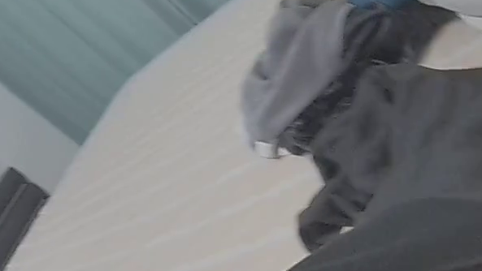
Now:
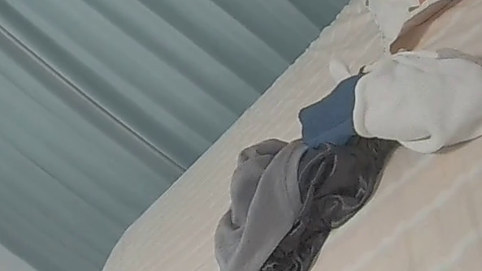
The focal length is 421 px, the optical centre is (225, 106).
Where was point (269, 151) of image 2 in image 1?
[310, 3]
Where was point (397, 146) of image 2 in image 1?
[454, 19]
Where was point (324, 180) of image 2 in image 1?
[369, 41]
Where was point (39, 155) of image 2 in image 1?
out of view
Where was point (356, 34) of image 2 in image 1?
out of view
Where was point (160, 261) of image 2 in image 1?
[167, 111]
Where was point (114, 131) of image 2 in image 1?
out of view
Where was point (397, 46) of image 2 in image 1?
out of view
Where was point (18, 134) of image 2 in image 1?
out of view
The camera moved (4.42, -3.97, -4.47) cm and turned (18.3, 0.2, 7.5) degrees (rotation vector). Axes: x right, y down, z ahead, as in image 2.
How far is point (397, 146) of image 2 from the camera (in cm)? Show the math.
Same point in image 1: (454, 19)
Lens distortion: too large to triangulate
Depth by eye ≈ 56.5 cm
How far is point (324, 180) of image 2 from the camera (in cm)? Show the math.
Same point in image 1: (369, 41)
Lens distortion: too large to triangulate
Depth by eye ≈ 55.9 cm
